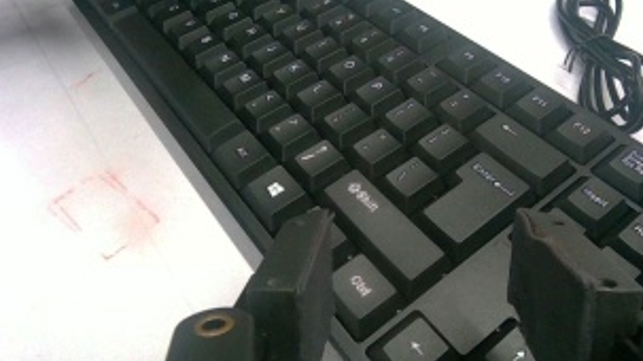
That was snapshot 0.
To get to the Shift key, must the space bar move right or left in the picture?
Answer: right
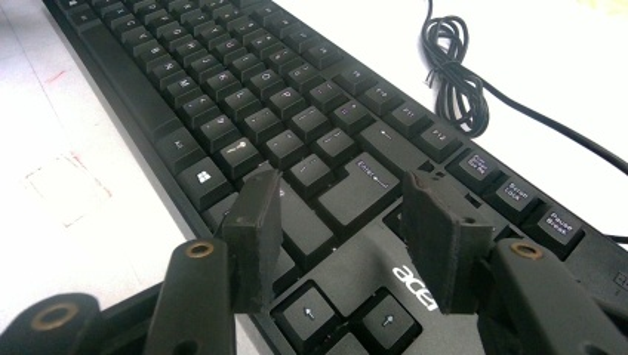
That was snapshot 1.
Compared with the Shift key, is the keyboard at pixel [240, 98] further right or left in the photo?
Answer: left
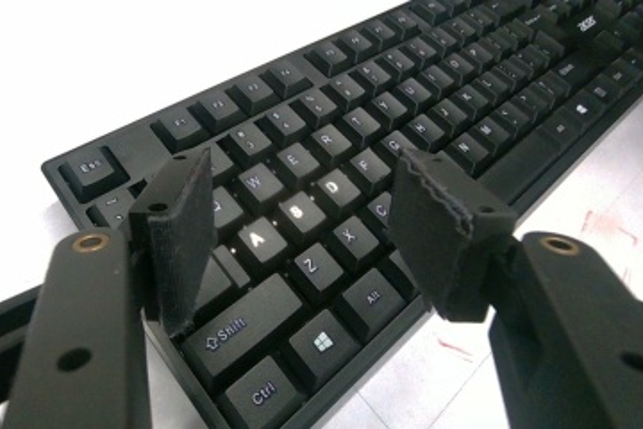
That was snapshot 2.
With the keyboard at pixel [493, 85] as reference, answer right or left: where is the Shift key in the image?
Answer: left
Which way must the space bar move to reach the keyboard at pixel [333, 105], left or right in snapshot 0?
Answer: right
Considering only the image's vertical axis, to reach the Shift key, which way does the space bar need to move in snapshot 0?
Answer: down
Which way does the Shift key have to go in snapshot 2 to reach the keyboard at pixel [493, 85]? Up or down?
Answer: up
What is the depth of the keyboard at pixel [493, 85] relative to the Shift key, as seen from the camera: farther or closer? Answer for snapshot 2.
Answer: farther
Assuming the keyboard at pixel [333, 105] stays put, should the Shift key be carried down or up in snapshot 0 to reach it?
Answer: up
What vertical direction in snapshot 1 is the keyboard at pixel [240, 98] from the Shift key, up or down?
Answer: up
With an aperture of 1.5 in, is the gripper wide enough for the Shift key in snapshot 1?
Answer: yes
